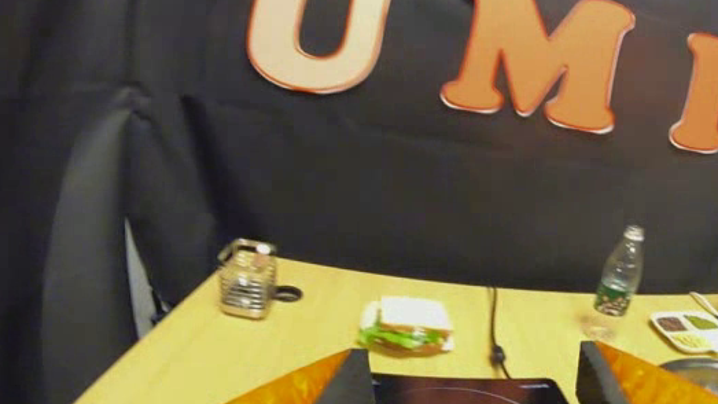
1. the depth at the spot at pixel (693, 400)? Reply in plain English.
0.08 m, roughly.
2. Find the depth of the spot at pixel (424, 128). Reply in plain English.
0.82 m, roughly.
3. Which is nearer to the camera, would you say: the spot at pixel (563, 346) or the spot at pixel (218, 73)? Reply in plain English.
The spot at pixel (563, 346) is nearer.
